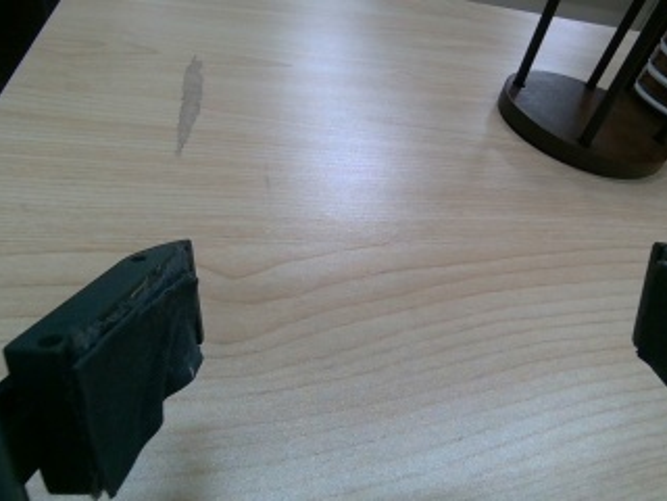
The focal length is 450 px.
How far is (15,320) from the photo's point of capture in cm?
12.9

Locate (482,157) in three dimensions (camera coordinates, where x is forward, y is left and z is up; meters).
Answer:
(0.232, -0.079, 0.049)

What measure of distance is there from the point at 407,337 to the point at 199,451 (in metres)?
0.068

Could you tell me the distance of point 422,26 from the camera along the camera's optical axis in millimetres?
363

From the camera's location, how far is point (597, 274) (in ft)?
0.597

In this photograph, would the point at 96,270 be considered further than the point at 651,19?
No

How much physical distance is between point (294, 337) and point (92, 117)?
5.39 inches

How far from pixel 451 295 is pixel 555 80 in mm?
220

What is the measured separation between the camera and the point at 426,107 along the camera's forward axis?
10.29 inches

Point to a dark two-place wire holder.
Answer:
[586,111]

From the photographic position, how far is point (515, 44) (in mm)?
374

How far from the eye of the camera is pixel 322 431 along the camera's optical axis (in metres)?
0.120

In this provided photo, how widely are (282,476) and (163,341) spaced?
5.4 cm

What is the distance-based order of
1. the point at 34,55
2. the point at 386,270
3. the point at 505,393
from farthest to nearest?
the point at 34,55
the point at 386,270
the point at 505,393

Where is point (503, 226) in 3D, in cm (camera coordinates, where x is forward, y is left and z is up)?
(19.4, -7.5, 1.1)

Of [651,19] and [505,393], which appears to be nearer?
[505,393]

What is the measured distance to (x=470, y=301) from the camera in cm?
16.0

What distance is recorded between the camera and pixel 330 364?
13.4cm
